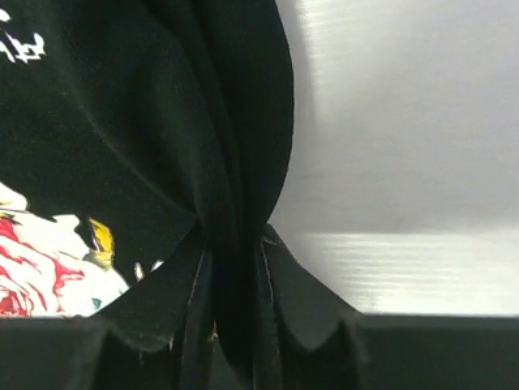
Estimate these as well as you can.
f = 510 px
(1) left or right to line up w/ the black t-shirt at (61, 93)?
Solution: left
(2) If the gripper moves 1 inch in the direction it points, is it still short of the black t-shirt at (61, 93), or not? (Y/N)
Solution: N
